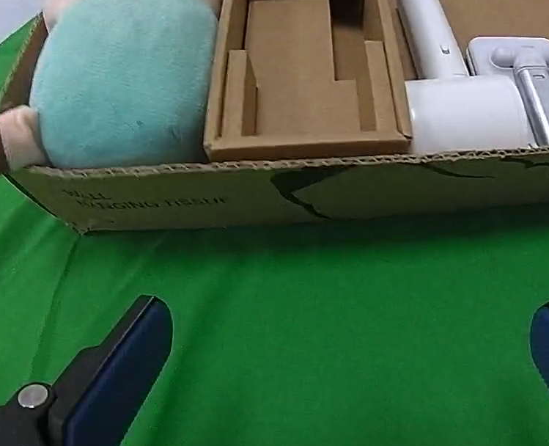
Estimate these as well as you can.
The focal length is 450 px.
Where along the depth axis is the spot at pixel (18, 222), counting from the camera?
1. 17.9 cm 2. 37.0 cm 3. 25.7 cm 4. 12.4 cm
3

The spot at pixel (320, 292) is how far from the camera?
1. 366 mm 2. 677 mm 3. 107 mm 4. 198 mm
4

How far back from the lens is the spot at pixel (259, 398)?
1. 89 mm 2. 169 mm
2

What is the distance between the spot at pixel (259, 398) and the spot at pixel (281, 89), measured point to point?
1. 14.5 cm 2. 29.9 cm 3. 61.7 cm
1

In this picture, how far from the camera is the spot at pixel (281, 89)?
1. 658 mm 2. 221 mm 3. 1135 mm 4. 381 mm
2

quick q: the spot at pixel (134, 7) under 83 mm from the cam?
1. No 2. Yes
1

